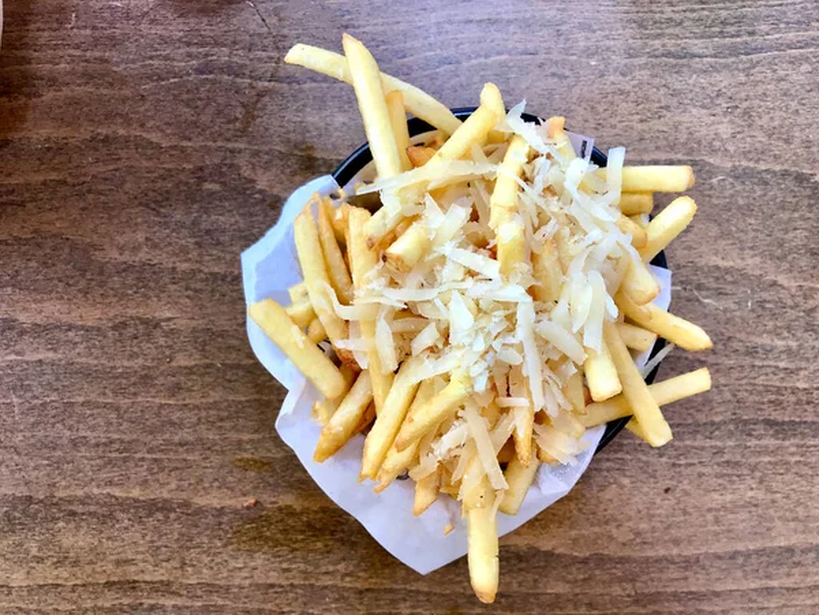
The golden fried potato stick at x=361, y=271 lies at roughly 386 mm from the camera.
The black metal bowl at x=464, y=112 lies at roughly 432 mm from the camera.
The pile of french fries at x=478, y=302 lies at roughly 375 mm from the camera.
The white parchment paper at x=344, y=466 lies at roughly 432 mm from the camera.
The spot at x=310, y=248 lies at roughly 398 mm from the camera.
